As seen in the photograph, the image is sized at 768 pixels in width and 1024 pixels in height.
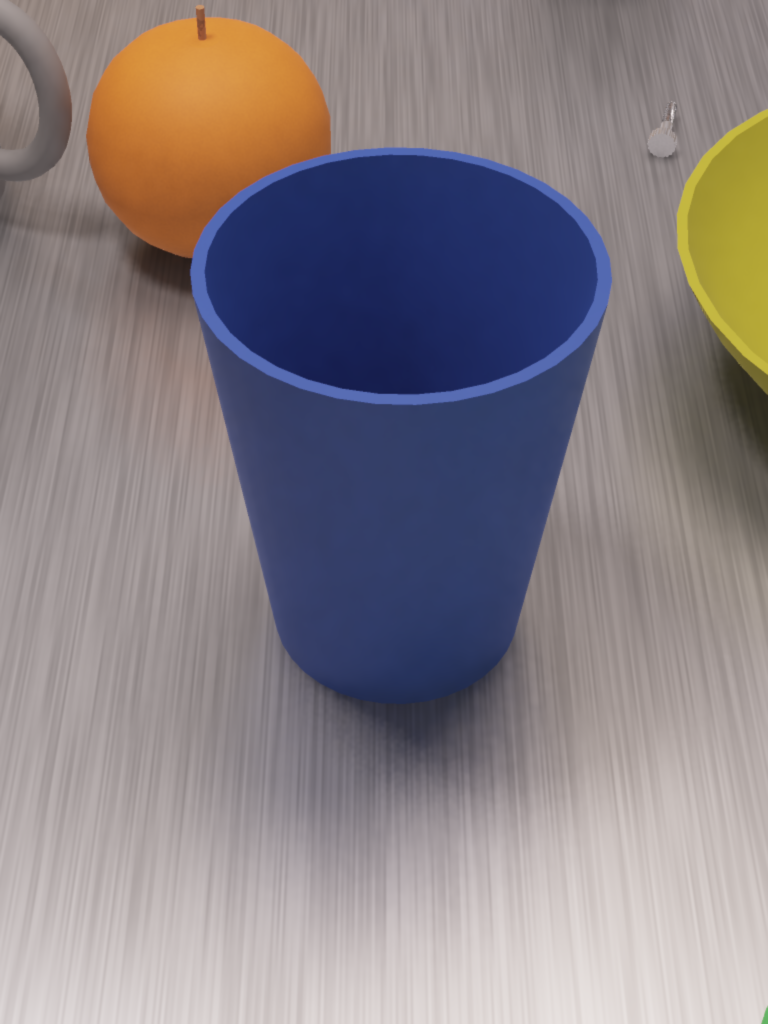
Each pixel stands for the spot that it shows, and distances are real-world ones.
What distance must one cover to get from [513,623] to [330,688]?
48 mm

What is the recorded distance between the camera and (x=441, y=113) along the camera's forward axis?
0.612 m

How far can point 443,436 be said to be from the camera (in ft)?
1.136

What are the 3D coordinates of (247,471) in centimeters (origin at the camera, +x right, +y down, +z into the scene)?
(-3.0, -0.9, 38.3)

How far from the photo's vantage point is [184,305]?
21.07 inches

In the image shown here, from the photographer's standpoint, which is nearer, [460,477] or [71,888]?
[460,477]

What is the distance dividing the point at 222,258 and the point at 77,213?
202 mm

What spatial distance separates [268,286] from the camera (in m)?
0.403

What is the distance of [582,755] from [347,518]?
0.300 feet

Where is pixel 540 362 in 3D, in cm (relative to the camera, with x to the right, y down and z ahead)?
(3.1, -3.0, 34.7)

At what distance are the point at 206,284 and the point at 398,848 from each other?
13.5 centimetres

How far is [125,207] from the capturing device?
1.709 feet

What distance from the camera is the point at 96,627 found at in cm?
44.2

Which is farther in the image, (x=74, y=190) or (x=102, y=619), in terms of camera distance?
(x=74, y=190)

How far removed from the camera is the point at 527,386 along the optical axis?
0.345 m

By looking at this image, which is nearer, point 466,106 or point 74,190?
point 74,190

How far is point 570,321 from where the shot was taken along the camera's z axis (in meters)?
0.389

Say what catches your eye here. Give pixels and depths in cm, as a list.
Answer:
- bolt (664, 134): 58.7 cm
